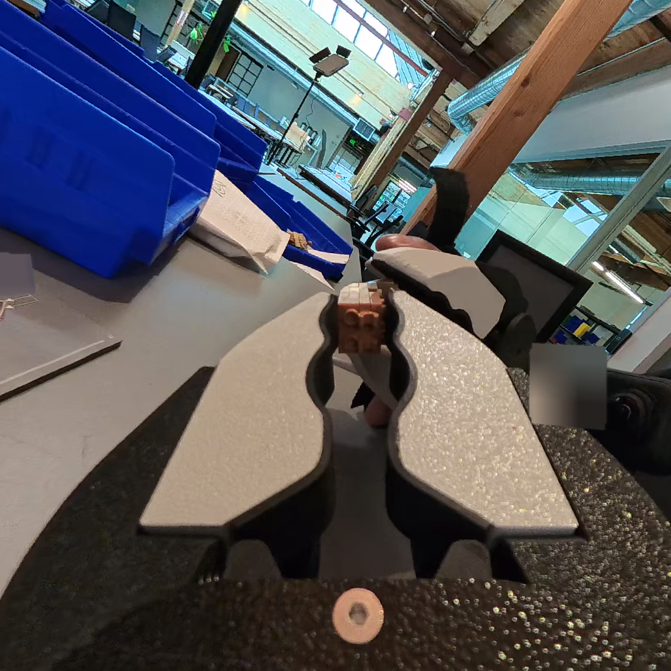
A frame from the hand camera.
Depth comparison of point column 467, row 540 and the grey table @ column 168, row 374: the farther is the grey table @ column 168, row 374.
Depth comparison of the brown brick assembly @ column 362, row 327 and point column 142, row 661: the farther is the brown brick assembly @ column 362, row 327.
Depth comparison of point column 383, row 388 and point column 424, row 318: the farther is point column 383, row 388.
